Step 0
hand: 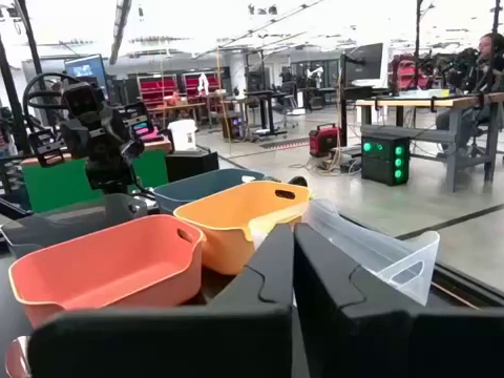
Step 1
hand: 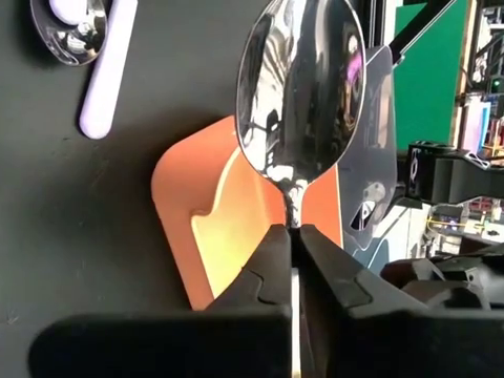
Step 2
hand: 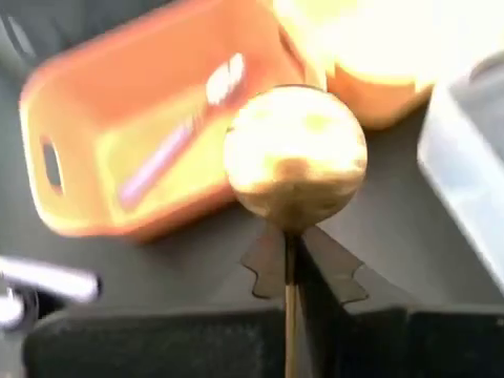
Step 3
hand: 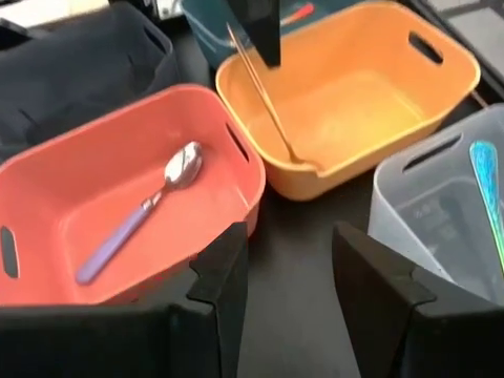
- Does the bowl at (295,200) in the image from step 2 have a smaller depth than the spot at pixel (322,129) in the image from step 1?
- Yes.
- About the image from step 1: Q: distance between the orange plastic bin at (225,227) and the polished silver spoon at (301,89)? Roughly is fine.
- 0.2 meters.
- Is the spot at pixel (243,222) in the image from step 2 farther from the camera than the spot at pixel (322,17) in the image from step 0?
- No.
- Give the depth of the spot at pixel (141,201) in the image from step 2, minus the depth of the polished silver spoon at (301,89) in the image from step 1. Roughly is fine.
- 0.2 meters.
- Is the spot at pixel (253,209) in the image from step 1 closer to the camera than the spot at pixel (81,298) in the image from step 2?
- No.
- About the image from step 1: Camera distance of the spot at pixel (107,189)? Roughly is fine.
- 0.2 meters.
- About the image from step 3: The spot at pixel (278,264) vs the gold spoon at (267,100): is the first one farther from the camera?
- No.
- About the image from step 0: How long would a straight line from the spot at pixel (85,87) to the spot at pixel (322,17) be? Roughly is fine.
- 5.1 meters.
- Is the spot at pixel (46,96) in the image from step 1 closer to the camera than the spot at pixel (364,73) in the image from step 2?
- Yes.
